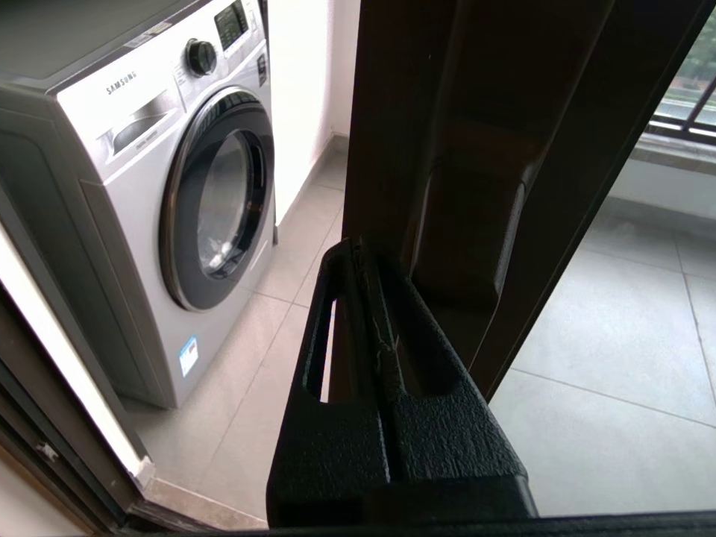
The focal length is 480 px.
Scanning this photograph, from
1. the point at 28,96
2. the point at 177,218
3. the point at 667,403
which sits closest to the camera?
the point at 28,96

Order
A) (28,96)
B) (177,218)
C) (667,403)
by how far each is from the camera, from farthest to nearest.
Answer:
(667,403) → (177,218) → (28,96)

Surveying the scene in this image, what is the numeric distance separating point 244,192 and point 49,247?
17.80 inches

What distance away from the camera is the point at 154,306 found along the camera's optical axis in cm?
88.8

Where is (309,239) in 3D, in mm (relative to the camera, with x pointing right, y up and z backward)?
(-176, 99, -1672)

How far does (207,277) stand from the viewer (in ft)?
3.335

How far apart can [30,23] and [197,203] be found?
0.392m

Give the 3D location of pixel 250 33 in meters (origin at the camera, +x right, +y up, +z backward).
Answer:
(-0.230, 0.500, -1.002)

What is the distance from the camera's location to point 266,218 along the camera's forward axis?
4.210 ft

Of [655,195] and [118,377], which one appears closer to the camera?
[118,377]

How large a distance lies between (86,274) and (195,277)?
0.202 metres

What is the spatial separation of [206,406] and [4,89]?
2.827 feet

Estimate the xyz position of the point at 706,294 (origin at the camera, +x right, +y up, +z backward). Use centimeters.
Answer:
(114.4, -8.5, -164.1)

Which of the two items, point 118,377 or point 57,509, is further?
point 118,377

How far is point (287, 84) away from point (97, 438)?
1014 millimetres

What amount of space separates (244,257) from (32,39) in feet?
2.020

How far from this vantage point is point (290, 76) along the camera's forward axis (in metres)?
1.361

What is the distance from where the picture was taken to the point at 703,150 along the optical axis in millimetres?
1707

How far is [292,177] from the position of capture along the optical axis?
160.5 centimetres

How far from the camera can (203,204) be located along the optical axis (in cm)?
98.9

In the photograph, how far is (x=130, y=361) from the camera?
1.050m

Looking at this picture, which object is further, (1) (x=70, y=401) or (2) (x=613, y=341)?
(2) (x=613, y=341)

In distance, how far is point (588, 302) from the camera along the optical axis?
5.174 feet
